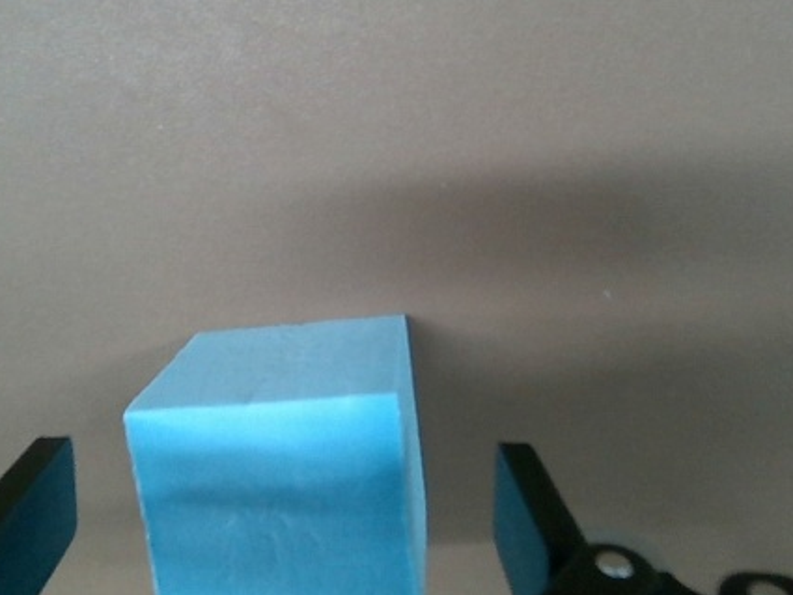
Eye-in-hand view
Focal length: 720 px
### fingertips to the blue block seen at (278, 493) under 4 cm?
Yes

